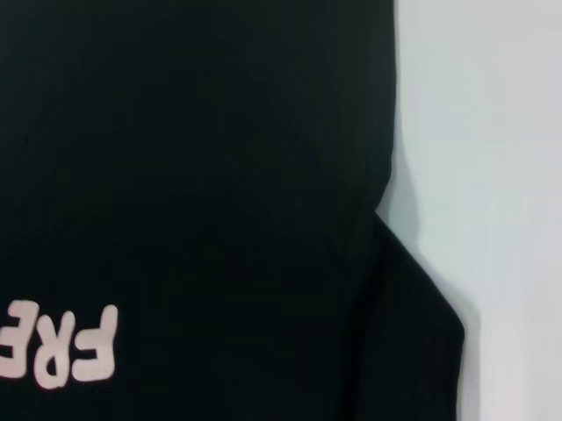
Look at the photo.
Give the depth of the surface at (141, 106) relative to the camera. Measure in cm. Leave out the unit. 43.0
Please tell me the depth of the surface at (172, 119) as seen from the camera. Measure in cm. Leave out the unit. 40.8
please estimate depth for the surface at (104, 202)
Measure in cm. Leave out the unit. 40.7
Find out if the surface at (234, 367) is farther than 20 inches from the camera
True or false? False
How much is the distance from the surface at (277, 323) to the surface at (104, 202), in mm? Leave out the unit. 183
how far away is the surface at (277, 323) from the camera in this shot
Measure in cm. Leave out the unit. 30.4
